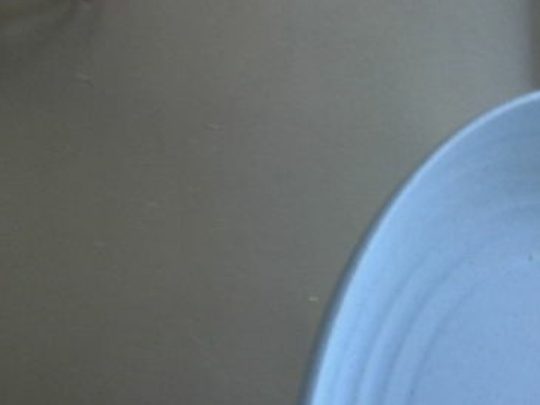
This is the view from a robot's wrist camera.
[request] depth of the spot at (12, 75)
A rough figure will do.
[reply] 0.25 meters
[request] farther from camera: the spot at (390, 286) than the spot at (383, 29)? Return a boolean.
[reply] false
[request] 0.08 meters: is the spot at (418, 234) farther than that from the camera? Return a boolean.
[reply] true
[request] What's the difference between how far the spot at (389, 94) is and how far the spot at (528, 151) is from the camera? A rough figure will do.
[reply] 0.12 meters
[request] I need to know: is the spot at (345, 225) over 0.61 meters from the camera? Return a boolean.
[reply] false
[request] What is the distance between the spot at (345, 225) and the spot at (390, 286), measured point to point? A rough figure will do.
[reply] 0.12 meters
